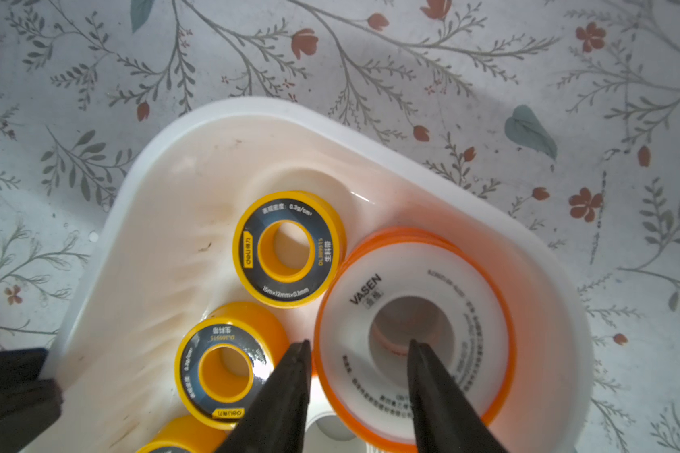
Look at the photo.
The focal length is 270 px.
In the wrist camera view, aligning the jaws with the top orange roll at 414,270 takes a move of 0.020 meters right and 0.023 meters up.
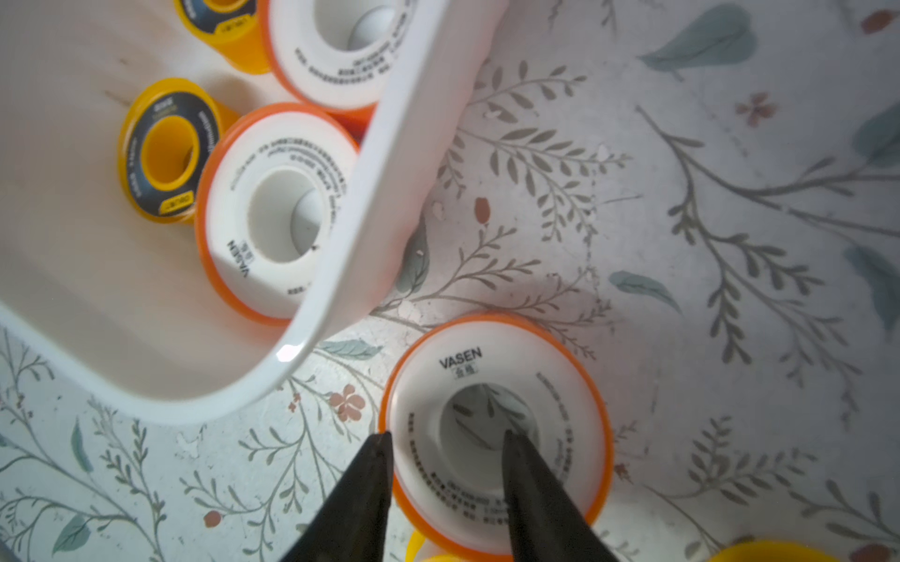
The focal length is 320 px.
In the wrist camera view, aligning the jaws with the orange roll at 486,350 takes a move of 0.012 meters right and 0.025 meters up.
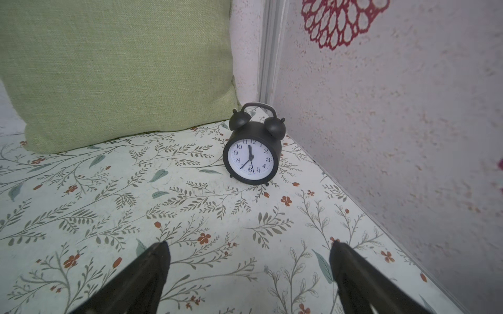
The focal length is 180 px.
In the wrist camera view, aligning the jaws with the green cushion at 117,68 takes a move of 0.213 meters left and 0.076 meters up.
